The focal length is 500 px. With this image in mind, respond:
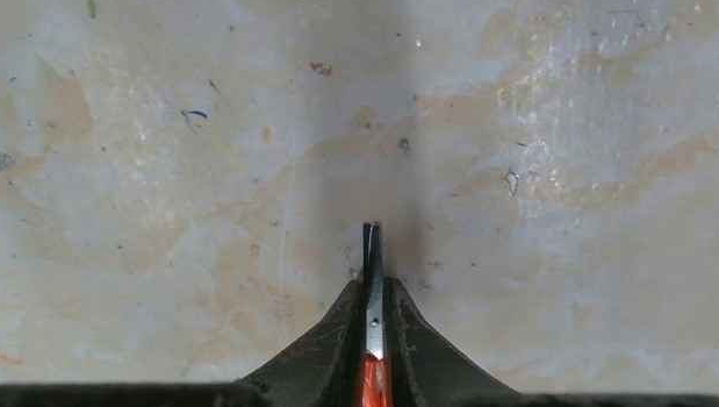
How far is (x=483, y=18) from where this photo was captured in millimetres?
116

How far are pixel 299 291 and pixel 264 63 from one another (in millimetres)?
67

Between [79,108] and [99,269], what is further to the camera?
[99,269]

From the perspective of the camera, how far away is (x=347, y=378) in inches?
3.06

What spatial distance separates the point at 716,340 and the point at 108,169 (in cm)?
18.7

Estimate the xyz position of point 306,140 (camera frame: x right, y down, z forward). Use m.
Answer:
(-0.014, -0.016, 0.132)

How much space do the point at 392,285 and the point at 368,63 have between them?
5.7 cm

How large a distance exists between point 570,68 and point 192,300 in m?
0.126

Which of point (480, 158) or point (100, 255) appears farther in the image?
point (100, 255)

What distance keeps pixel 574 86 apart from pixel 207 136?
0.307ft

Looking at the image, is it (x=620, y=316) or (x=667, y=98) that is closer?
(x=667, y=98)

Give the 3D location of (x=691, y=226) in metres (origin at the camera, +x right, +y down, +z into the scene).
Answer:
(0.092, 0.006, 0.132)

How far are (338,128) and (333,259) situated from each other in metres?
0.039

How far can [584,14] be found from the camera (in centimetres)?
11.3

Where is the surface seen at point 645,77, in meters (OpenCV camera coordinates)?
(0.069, -0.030, 0.118)

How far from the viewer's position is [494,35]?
117mm

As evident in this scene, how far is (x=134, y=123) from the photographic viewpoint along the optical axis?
0.134 m

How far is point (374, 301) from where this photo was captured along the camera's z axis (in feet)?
0.488

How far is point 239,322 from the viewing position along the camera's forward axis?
0.159 meters

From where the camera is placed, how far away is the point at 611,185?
0.425 feet

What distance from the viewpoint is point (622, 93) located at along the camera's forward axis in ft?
0.392
